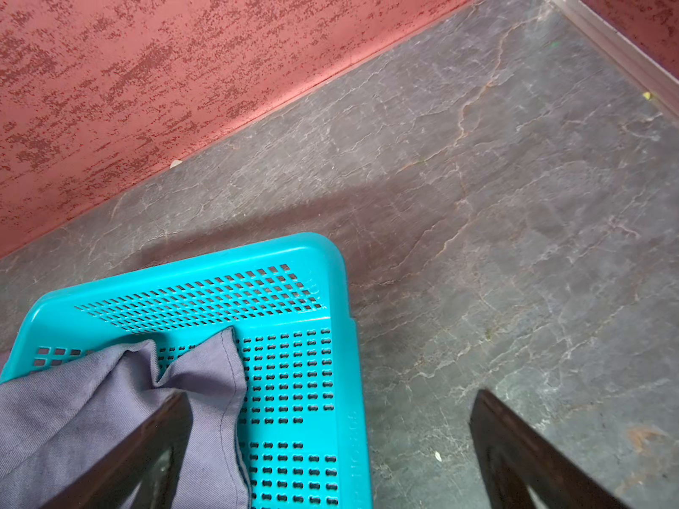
<question>From this vantage point, how far off is the point at (x=572, y=113)? Measure in cm.</question>
<answer>28.7 cm</answer>
<question>Relative to the point at (x=178, y=319), how far back does the point at (x=34, y=275) sit? Measure in cm.</question>
<answer>19.3 cm</answer>
<question>Tell me the distance between the camera and the point at (x=158, y=338). Measure in cm.</question>
<answer>34.2 cm</answer>
<question>Measured from the camera, is the point at (x=573, y=186) farther than the point at (x=576, y=337)? Return a boolean.</question>
<answer>true</answer>
